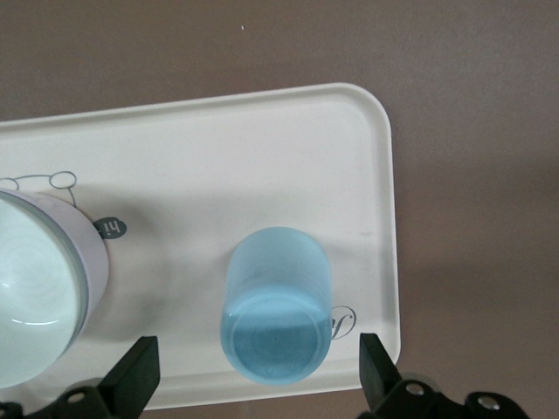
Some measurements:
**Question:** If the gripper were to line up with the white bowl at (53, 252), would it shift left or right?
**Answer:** left

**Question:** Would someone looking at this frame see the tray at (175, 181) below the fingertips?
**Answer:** no

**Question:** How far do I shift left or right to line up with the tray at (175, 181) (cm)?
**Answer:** left by 6.3

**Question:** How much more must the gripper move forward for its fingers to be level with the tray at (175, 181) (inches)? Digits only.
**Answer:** 3.0

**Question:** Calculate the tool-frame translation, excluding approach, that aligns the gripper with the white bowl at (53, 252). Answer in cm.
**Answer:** left by 11.4, up by 3.9

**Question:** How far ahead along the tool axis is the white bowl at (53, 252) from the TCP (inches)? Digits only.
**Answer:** 0.9

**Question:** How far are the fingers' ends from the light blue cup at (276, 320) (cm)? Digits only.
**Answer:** 1.4

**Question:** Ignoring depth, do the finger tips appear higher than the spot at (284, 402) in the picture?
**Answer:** yes

